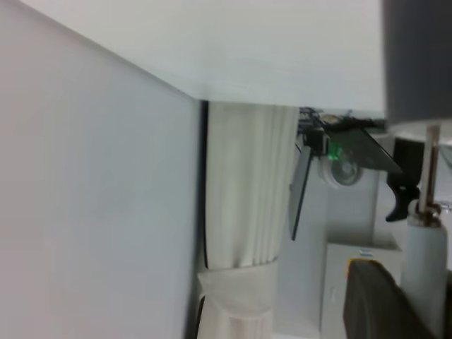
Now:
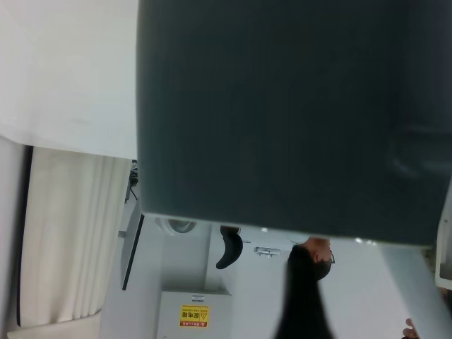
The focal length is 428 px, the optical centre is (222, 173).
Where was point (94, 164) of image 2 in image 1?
[265, 115]
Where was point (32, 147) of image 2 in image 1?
[207, 103]
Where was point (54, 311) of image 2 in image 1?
[236, 257]
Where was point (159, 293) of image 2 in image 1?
[324, 246]
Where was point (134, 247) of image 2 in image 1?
[300, 200]
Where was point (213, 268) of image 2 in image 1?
[382, 222]
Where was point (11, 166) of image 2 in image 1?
[192, 121]
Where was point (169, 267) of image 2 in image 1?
[333, 220]
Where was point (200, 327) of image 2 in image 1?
hidden
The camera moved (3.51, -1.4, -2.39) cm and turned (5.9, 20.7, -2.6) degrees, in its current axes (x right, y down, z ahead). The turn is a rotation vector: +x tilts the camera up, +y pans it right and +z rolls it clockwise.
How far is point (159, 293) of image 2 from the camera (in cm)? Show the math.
In image 1: (324, 246)
Lens distortion: small
With the camera's turn undone = (324, 246) rotated by (-5.9, -20.7, 2.6) degrees = (163, 292)
Disparity in x = 163 - 159 = 4 px, too small to triangulate
Estimated depth ≈ 355.5 cm
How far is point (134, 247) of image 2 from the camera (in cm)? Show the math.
In image 1: (300, 200)
Lens distortion: small
With the camera's turn undone = (300, 200) rotated by (-5.9, -20.7, 2.6) degrees = (141, 245)
Disparity in x = 141 - 134 = 7 px, too small to triangulate
Estimated depth ≈ 197.1 cm
